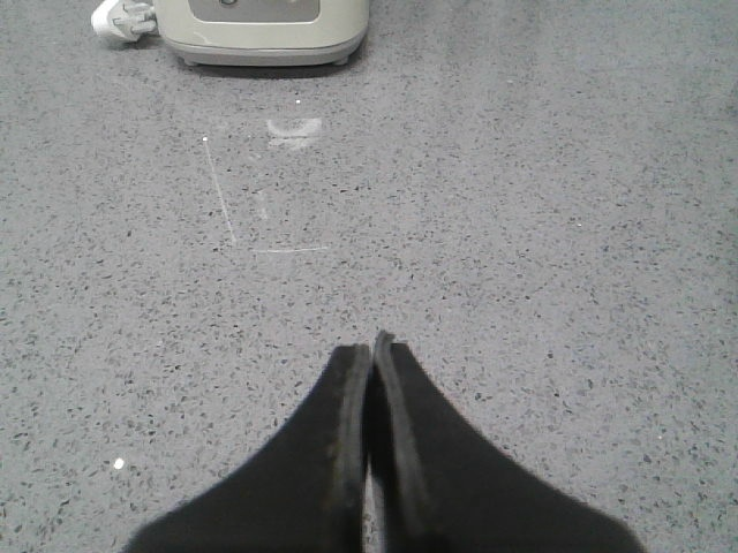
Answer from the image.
<question>Give me the range from the camera to the spot at pixel (113, 259). [m] Reply in plain English.</question>
<answer>0.29 meters or so.</answer>
<question>Check the photo: how much farther is the spot at pixel (221, 28) than the spot at pixel (263, 477) in m? Reply in plain English.</question>
<answer>The gap is 0.30 meters.</answer>
<question>Need to know if the spot at pixel (292, 29) is further from the camera than the spot at pixel (25, 431). Write 1 for yes and 0 for no.</question>
<answer>1</answer>
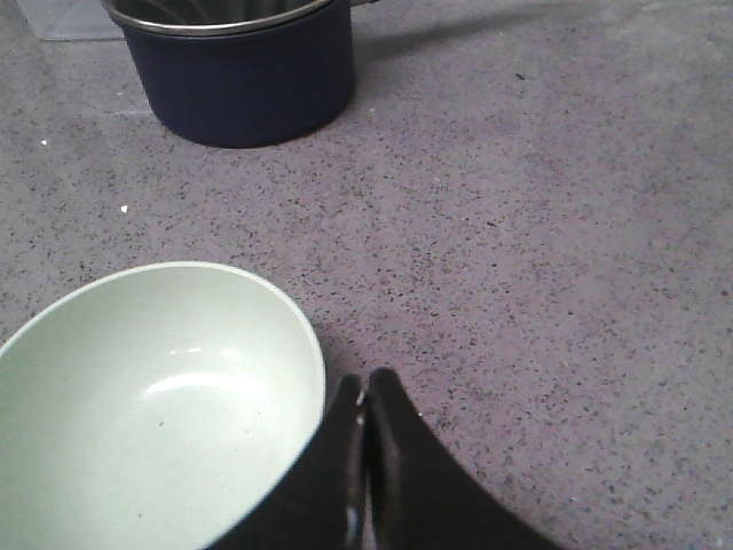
<question>Give me the range from the camera to the spot at pixel (326, 254). [m] Reply in plain English.</question>
<answer>0.32 meters or so.</answer>
<question>Check the photo: how much farther is the spot at pixel (645, 197) than the spot at pixel (333, 470) in m? Reply in plain English.</question>
<answer>The gap is 0.24 meters.</answer>
<question>Need to know if the spot at pixel (632, 361) is further from the camera than the spot at pixel (381, 115). Write 1 for yes and 0 for no.</question>
<answer>0</answer>
